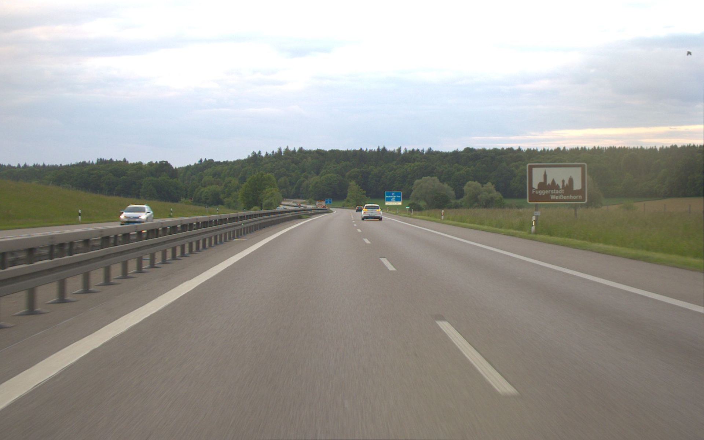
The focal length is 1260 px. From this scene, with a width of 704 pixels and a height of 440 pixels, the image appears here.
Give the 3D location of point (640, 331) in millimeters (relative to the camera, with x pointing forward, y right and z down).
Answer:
(15034, 3482, 1378)

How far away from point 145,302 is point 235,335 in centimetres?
461

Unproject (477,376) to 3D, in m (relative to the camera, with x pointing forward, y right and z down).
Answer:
(11.02, 1.12, 1.40)

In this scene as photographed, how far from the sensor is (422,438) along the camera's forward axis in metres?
8.18

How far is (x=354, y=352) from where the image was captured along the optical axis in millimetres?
12716

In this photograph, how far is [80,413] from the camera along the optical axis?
898 centimetres

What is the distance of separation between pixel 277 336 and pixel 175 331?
4.12 ft

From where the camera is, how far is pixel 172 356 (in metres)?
12.2

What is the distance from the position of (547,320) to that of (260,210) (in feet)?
153

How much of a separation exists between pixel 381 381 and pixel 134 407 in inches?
91.3

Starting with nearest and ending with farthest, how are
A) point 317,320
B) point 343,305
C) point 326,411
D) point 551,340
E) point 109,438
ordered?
point 109,438 → point 326,411 → point 551,340 → point 317,320 → point 343,305

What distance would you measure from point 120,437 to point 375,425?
5.63ft

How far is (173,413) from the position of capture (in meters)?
9.00

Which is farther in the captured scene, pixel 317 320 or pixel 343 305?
pixel 343 305

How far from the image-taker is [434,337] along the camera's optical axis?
1414 centimetres

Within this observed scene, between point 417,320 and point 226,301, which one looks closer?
point 417,320

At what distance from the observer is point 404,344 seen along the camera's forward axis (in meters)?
13.4

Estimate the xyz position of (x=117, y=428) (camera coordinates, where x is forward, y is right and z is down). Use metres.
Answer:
(8.39, -1.55, 1.41)

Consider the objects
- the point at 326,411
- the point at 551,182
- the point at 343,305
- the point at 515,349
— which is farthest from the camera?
the point at 551,182

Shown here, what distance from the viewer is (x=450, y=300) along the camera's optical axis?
19510 millimetres

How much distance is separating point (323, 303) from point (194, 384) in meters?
8.46

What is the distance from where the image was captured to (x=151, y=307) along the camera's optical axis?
1773cm

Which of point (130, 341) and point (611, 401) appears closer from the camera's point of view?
point (611, 401)
